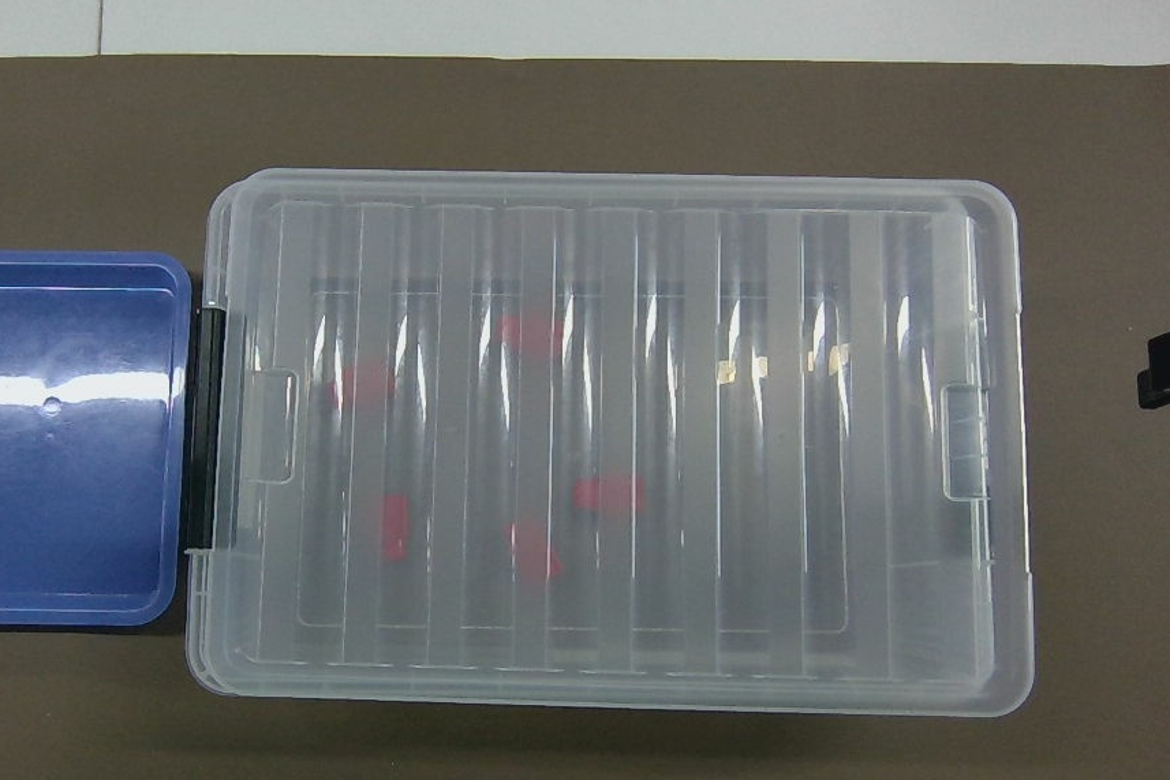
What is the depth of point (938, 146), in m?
0.886
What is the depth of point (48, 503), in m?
0.844
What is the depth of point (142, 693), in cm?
83.8
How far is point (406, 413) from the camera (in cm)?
77.2
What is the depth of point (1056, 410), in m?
0.863
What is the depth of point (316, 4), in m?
0.914
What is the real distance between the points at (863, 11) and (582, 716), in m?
0.728
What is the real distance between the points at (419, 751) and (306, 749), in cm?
10.1
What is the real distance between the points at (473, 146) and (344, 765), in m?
0.581
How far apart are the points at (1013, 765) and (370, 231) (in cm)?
71.4
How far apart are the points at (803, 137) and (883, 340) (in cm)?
29.8
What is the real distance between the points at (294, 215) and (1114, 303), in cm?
75.4
